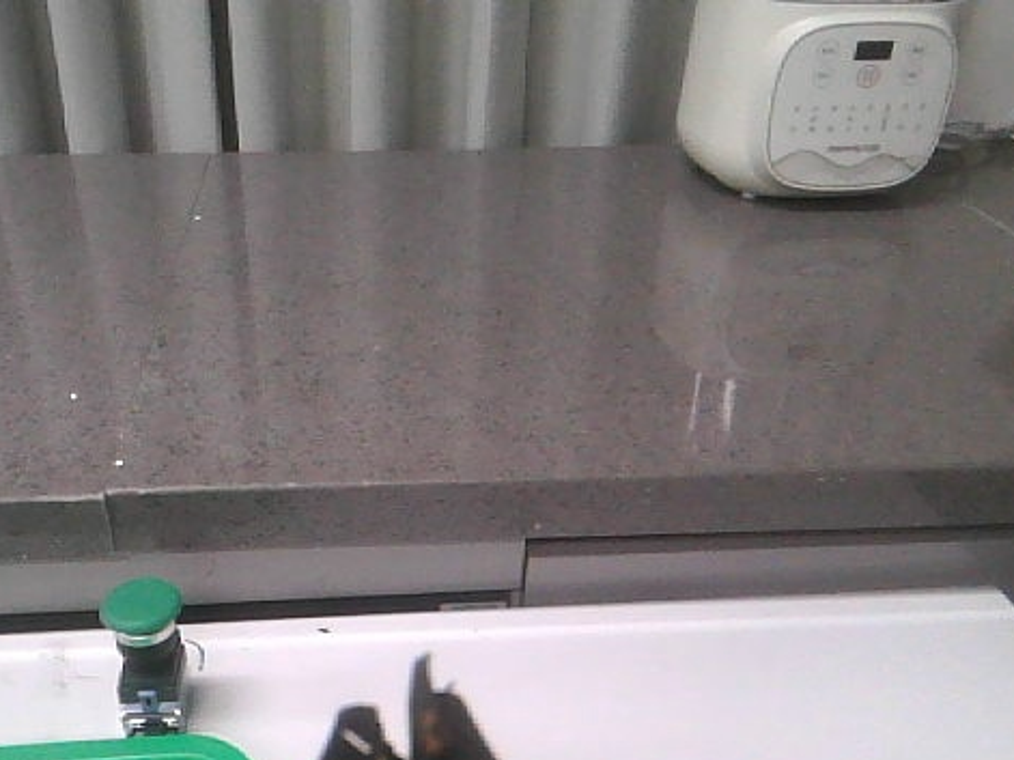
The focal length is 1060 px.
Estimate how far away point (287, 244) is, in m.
0.867
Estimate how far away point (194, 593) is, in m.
0.608
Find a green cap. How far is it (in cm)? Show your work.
Position in the image: (145, 603)
Edge pixels: (100, 607), (179, 607)
Size in the image = 179 − 100 = 79 px
True size ≈ 3.8 cm
Distance from the camera = focal length × true size ÷ size in the image = 1060 × 3.8 ÷ 79 = 51.0 cm
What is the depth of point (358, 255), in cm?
84.8
